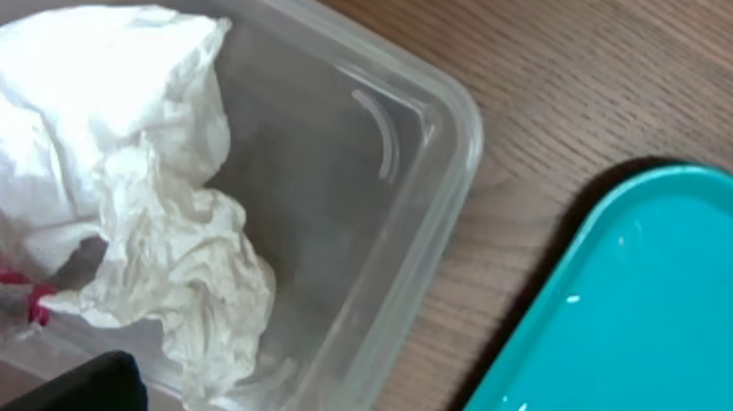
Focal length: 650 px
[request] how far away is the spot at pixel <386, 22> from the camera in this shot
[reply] Around 27.4 cm
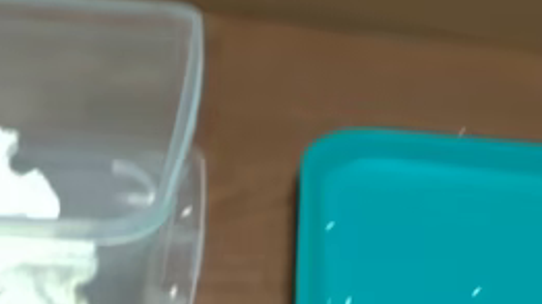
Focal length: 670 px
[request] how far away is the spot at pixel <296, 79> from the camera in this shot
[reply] Around 52.9 cm
